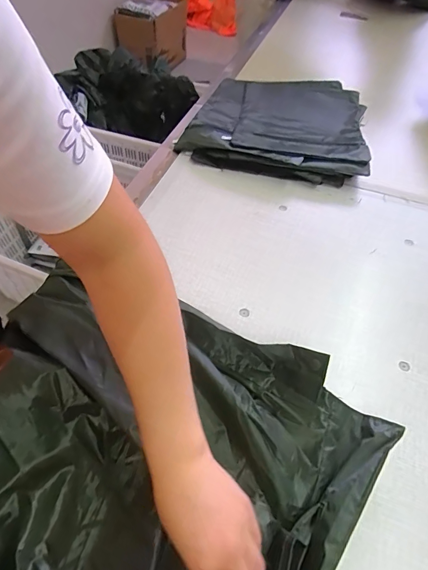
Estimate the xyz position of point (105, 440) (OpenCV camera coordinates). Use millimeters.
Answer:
(-120, 171, 413)

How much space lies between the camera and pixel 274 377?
1.549ft

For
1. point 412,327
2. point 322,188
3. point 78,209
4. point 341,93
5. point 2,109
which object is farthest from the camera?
point 341,93

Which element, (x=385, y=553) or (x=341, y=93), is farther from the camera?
(x=341, y=93)

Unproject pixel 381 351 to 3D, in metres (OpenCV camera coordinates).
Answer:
(0.225, 0.089, 0.517)

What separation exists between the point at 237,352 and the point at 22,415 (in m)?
0.254

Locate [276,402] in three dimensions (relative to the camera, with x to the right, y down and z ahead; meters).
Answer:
(0.074, 0.139, 0.452)

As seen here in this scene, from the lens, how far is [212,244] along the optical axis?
612 mm

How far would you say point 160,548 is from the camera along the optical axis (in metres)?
0.357

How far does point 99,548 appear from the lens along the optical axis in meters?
0.359

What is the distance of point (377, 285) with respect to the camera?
1.915 feet

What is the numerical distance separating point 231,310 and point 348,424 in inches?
8.09

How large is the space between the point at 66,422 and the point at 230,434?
18.2cm

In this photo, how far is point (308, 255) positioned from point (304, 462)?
1.063ft

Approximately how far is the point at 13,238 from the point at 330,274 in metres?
1.234

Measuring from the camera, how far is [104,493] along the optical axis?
38.6 cm

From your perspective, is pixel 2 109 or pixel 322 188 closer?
pixel 2 109

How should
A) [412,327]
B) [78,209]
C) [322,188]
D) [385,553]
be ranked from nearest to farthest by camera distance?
[78,209], [385,553], [412,327], [322,188]

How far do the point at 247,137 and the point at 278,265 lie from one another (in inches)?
11.76

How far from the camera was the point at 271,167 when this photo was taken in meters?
0.713

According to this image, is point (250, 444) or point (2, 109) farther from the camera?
point (250, 444)

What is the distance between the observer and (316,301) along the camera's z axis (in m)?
0.562

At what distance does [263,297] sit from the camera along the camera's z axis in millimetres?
559
